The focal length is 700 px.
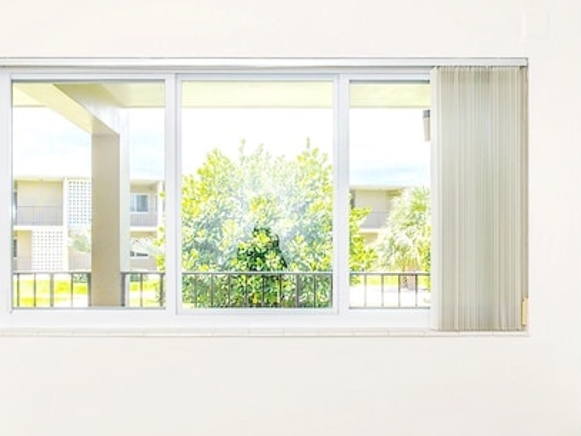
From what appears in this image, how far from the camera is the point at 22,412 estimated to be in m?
3.26

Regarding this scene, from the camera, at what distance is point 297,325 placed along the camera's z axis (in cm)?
334

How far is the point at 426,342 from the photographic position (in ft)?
10.5

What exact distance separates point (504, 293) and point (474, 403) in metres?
0.52

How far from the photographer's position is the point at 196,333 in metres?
3.24

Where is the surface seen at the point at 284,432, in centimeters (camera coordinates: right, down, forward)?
(-2, 98, 321)

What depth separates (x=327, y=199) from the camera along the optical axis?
11.1 ft

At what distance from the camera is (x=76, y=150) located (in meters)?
3.41

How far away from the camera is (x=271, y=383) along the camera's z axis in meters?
3.22

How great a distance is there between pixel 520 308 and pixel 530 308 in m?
0.04

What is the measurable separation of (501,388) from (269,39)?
75.8 inches

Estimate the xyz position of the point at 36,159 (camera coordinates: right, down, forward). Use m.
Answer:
(-1.21, -0.28, 3.44)

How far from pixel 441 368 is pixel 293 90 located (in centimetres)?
148

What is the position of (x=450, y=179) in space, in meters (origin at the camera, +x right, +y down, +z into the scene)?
(0.74, -0.18, 3.21)

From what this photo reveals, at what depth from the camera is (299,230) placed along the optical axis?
3371 millimetres

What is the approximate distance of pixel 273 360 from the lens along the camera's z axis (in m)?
3.22

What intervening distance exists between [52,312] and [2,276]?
0.28 m

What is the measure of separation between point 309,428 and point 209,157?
1.35 meters
